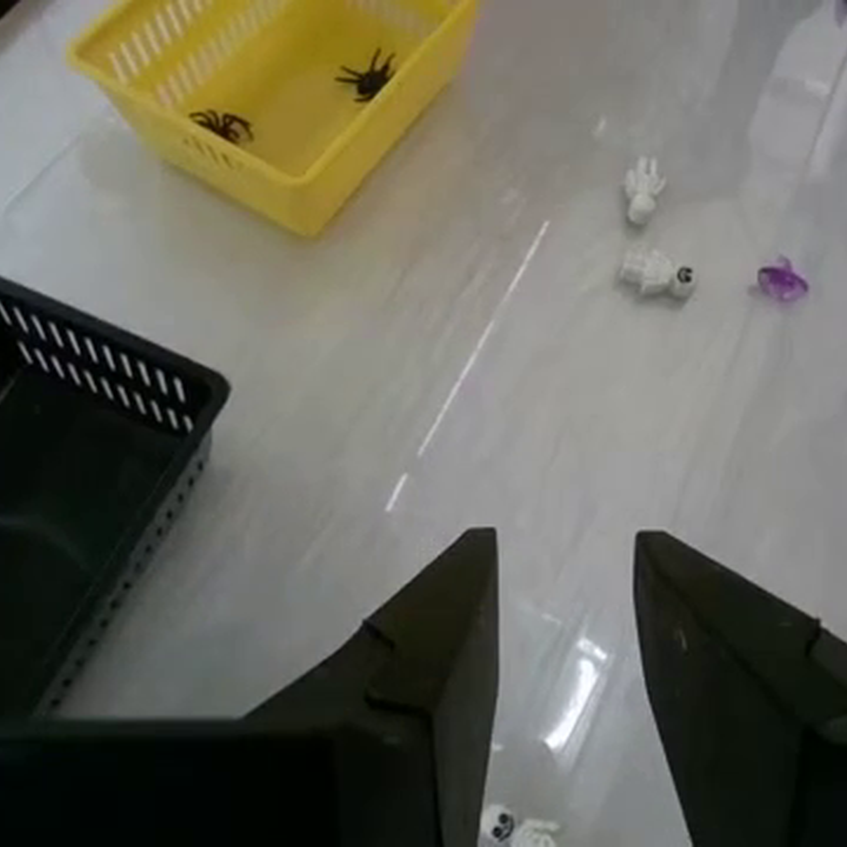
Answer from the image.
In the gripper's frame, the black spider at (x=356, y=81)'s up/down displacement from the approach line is 9 centimeters up.
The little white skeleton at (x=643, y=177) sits 29 centimeters from the gripper's fingertips.
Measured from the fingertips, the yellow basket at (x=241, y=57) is 35 centimeters away.
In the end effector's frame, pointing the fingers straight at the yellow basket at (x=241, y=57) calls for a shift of 13 centimeters to the left and 10 centimeters up.
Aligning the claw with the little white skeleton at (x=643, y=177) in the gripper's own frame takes 6 centimeters to the right and 5 centimeters up.
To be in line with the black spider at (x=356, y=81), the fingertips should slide 8 centimeters to the left.
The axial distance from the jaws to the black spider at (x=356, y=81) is 30 centimeters.
